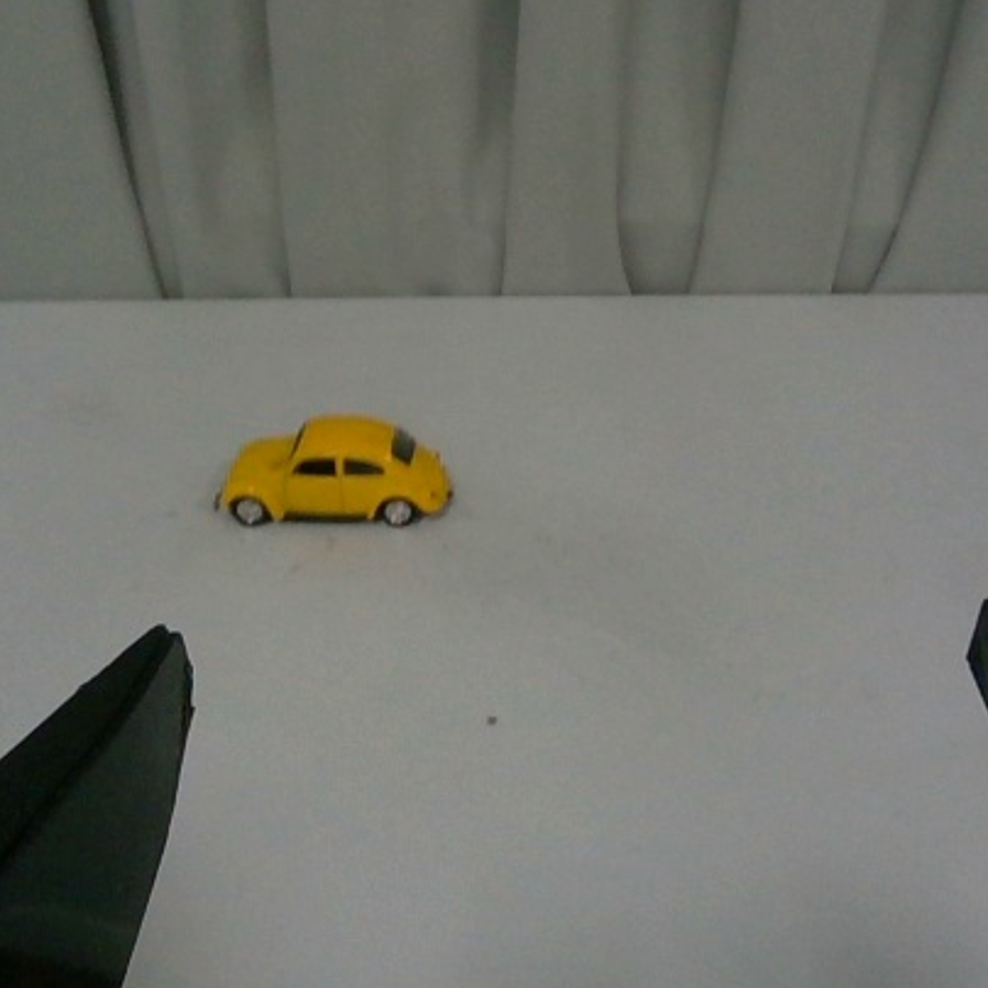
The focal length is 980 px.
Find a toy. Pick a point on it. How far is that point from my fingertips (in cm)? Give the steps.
Where the fingertips would meet: pixel (537, 634), depth ~ 10.0 cm
Toy: pixel (353, 465), depth ~ 47.1 cm
Forward = object depth - fingertip depth = 47.1 - 10.0 = 37.1 cm
Right of the fingertips ~ -6.0 cm
Down from the fingertips ~ 0.2 cm
Total distance = sqrt(forward**2 + right**2 + down**2) = sqrt(37.1**2 + (-6.0)**2 + 0.2**2) = 37.6 cm
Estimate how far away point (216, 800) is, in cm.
37.6
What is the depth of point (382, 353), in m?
0.642
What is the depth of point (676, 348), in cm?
64.9
